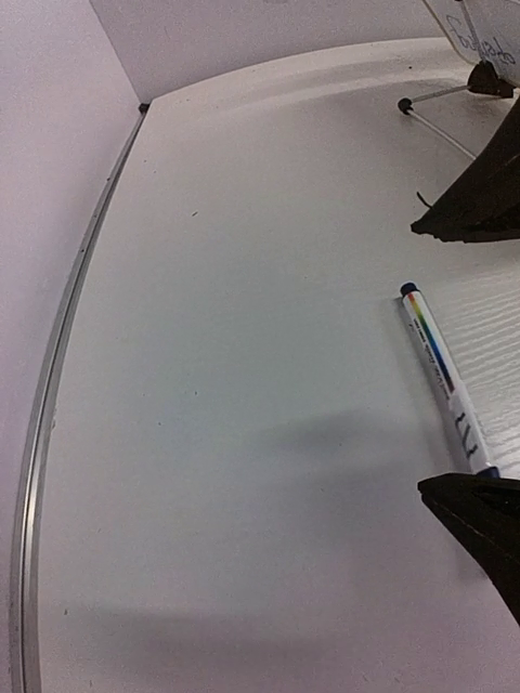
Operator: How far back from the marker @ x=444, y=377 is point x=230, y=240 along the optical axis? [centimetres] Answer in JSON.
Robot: {"result_cm": 10}
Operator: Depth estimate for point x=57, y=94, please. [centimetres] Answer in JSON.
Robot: {"result_cm": 31}
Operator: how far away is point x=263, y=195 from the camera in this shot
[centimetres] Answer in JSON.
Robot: {"result_cm": 28}
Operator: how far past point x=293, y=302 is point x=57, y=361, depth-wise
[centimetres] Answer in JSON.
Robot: {"result_cm": 5}
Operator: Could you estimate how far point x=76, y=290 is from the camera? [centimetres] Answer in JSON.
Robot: {"result_cm": 31}
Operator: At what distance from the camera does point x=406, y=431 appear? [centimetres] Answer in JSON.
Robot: {"result_cm": 15}
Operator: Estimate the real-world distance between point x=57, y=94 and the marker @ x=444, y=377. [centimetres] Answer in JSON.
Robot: {"result_cm": 47}
